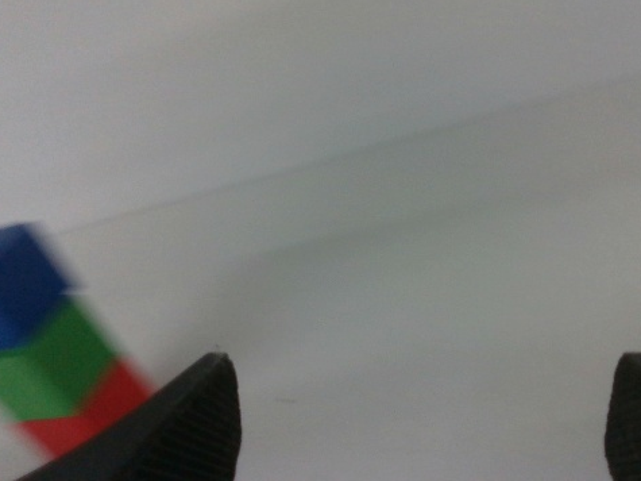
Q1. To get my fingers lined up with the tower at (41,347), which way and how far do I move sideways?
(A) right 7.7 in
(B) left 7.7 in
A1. B

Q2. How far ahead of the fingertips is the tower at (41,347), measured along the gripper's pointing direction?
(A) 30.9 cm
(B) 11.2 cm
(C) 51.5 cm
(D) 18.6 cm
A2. D

